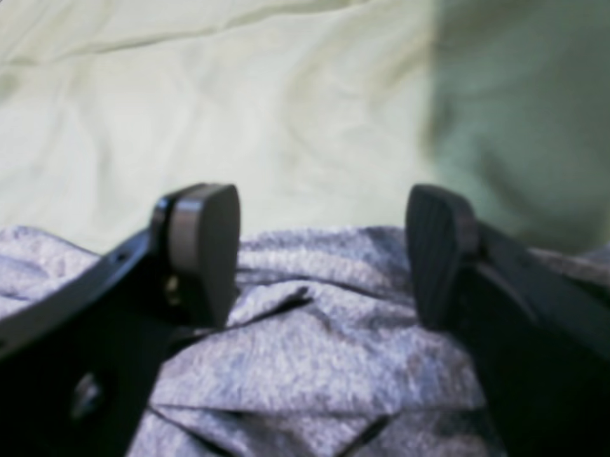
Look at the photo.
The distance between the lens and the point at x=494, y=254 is 0.073 meters.
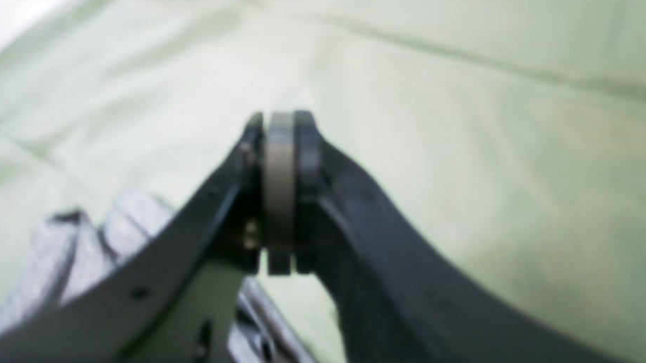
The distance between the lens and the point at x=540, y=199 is 0.210 meters.
